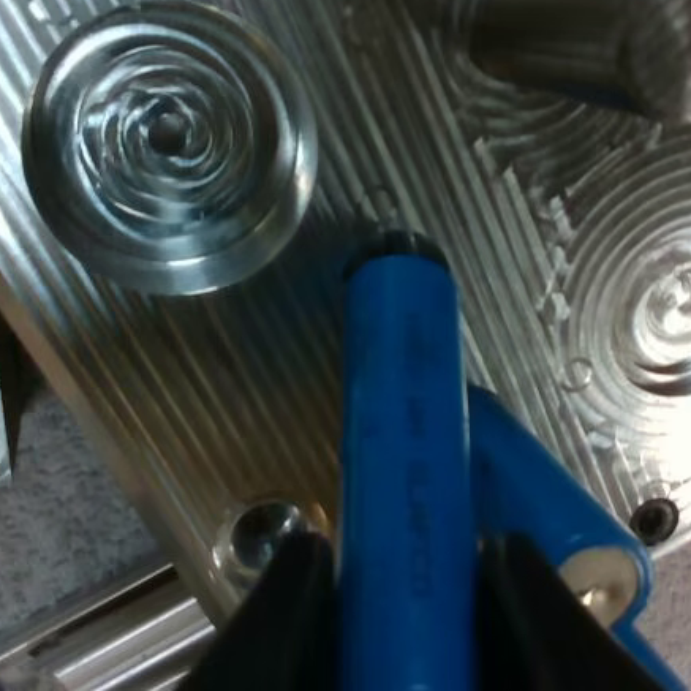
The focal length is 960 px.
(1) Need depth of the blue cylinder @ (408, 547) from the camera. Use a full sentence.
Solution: The camera depth at the blue cylinder @ (408, 547) is 10.2cm.
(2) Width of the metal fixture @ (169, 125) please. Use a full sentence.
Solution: The breadth of the metal fixture @ (169, 125) is about 4.1cm.
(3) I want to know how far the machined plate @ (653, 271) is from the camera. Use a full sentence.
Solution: The camera's distance to the machined plate @ (653, 271) comes out to 16.5cm.
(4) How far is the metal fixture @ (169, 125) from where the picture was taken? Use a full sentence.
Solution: The range from the camera to the metal fixture @ (169, 125) is 14.1cm.
